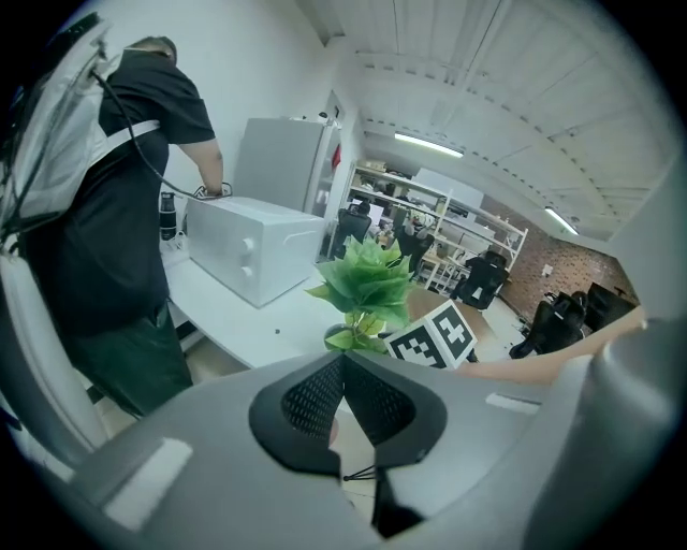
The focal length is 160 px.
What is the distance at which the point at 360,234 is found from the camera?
2365mm

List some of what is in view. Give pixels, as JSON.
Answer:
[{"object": "plant", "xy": [365, 283]}]

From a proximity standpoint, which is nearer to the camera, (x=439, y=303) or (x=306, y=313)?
(x=306, y=313)

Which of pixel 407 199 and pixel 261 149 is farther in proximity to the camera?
pixel 407 199

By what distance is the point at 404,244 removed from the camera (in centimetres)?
192.7

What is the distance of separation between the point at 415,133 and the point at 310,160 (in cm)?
312.9

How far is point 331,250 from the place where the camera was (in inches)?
120.40

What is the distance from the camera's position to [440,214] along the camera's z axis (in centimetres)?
278.5

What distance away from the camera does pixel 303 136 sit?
26.66 inches

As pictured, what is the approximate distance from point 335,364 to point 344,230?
2360 mm

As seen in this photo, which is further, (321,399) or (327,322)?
(327,322)

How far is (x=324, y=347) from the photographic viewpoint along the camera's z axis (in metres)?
0.37

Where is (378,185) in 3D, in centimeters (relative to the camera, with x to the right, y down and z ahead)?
(74.5, -193.1, 324.5)

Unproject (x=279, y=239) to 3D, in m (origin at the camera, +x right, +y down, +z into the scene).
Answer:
(-0.157, -0.084, 0.374)

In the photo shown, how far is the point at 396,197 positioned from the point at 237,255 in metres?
3.50

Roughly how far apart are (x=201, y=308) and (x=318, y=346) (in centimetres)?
32.5

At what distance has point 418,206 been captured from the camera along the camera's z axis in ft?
9.41

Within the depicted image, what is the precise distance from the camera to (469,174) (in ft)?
8.80
